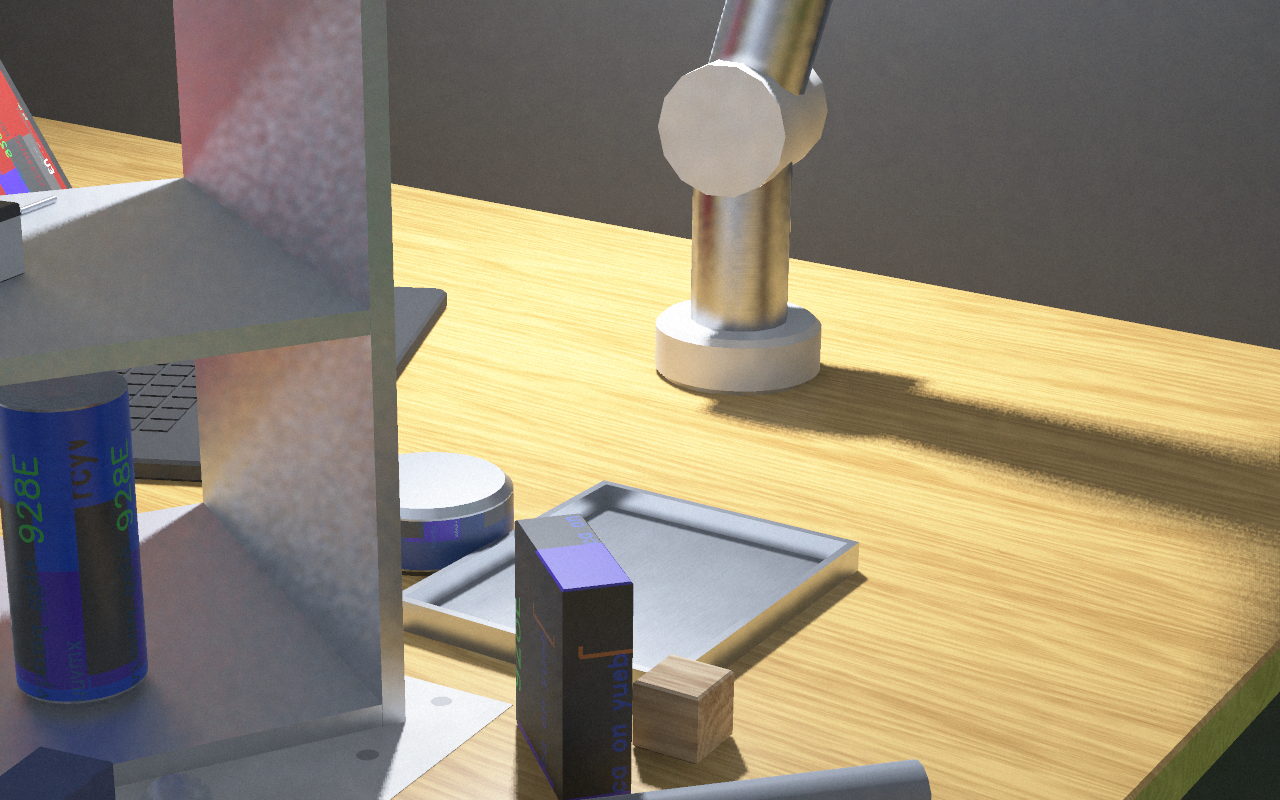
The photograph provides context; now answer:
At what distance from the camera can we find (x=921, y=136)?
4.846ft

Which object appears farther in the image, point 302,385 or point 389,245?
point 302,385

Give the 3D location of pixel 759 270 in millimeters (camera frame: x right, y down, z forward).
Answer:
(72, -78, 1261)

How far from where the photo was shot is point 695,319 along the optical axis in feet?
4.225

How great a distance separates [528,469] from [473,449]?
44 millimetres

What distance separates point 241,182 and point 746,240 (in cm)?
40.4

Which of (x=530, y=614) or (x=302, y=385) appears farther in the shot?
(x=302, y=385)

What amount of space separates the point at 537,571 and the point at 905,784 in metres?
0.161

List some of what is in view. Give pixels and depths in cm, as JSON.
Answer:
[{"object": "block", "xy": [683, 708], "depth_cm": 83.0}, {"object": "box", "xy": [574, 656], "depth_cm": 78.3}]

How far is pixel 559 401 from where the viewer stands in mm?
1252

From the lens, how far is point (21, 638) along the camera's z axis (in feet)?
2.776

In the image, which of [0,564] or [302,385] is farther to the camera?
[0,564]

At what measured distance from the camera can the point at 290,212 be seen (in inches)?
34.37

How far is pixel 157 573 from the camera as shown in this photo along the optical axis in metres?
0.981

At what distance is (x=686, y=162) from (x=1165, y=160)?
34.9cm

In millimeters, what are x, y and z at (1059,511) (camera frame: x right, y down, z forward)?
(219, 58, 1096)

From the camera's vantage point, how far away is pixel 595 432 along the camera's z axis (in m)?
1.202

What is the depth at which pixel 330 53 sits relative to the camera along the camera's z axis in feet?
2.631
